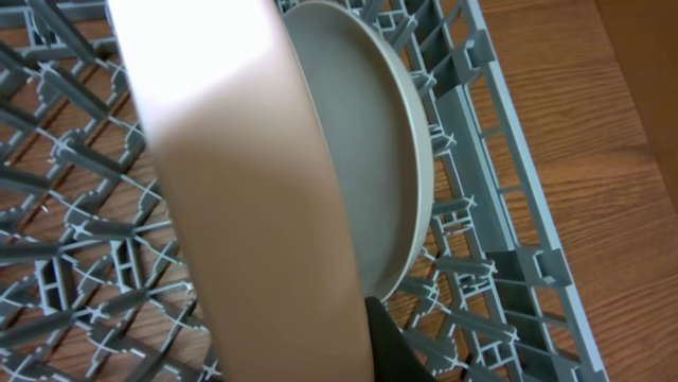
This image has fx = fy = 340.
pixel [529, 29] camera distance = 42 cm.
pixel [345, 77] depth value = 18 cm.
more remote of pixel [571, 142] and pixel [39, 260] = Pixel [571, 142].
pixel [324, 171] z distance from camera = 6 cm.
pixel [493, 242] distance from lens = 32 cm.
pixel [32, 227] depth estimate = 27 cm.
